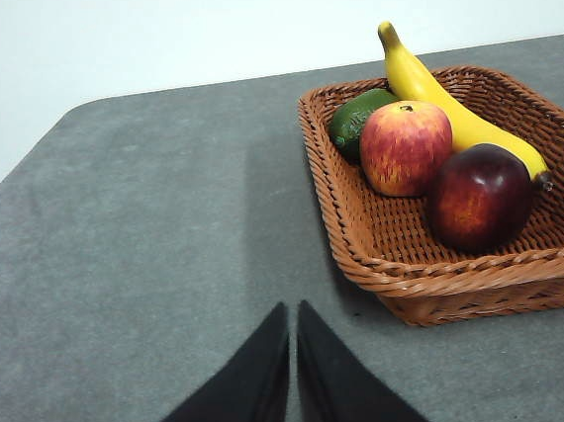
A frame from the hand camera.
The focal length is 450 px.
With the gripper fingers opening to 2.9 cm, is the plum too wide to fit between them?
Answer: Yes
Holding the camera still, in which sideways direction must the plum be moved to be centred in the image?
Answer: Left
